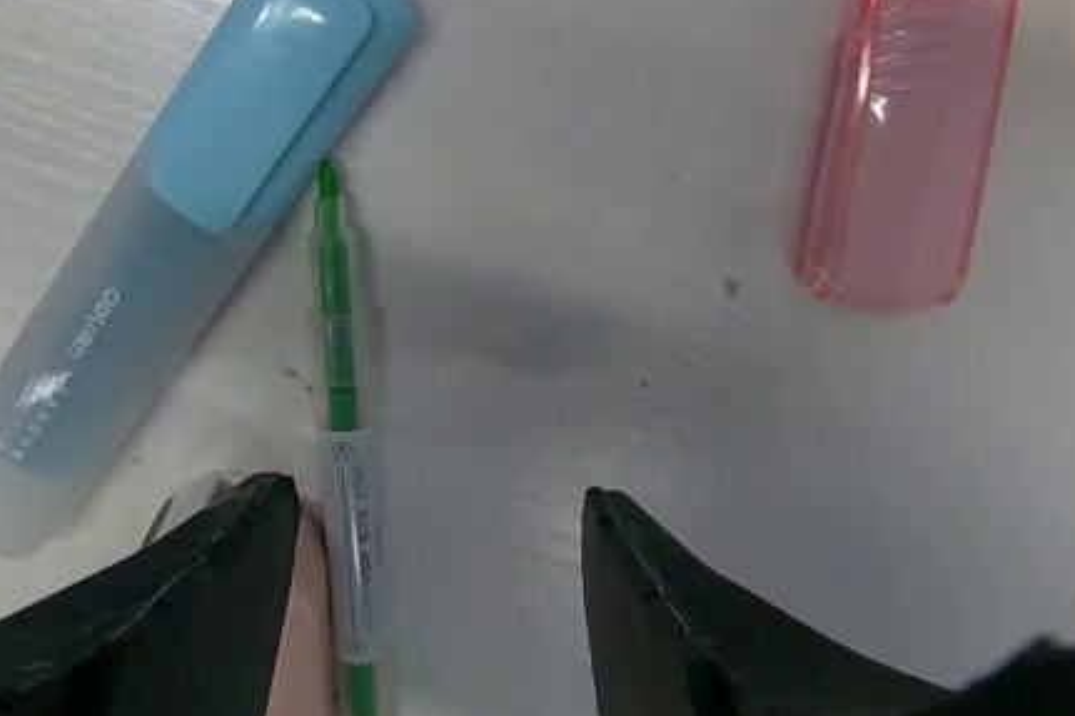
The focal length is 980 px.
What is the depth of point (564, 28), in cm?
15.4
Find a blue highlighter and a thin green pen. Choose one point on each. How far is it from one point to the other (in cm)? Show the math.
Blue highlighter: pixel (175, 340), depth ≈ 16.2 cm
Thin green pen: pixel (342, 512), depth ≈ 17.8 cm
Offset in the image plane ≈ 4.0 cm
Depth offset = 17.8 - 16.2 = 1.6 cm
Straight-line distance = √(offset in the image plane² + depth offset²) = √(4.0² + 1.6²) = 4.3 cm
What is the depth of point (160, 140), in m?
0.145
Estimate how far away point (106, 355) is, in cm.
15.8
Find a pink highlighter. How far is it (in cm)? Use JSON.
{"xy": [914, 38], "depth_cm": 14.5}
